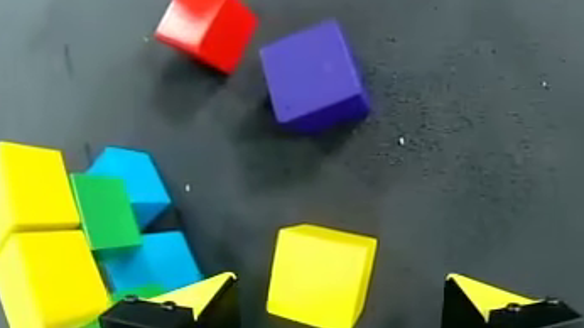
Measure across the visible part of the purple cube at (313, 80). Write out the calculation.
Physical size ~ 3.3 cm
Endpoints: (269, 98), (357, 64)
Apparent size = sqrt((357 - 269)**2 + (98 - 64)**2) = 94 px
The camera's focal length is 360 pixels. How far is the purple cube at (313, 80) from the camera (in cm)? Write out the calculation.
Distance = focal length * physical size / apparent size = 360 * 3.3 / 94 = 12.6 cm
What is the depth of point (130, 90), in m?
0.177
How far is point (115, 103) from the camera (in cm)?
17.9
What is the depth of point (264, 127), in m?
0.155
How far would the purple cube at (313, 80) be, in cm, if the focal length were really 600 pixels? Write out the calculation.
Distance = focal length * physical size / apparent size = 600 * 3.3 / 94 = 21.1 cm
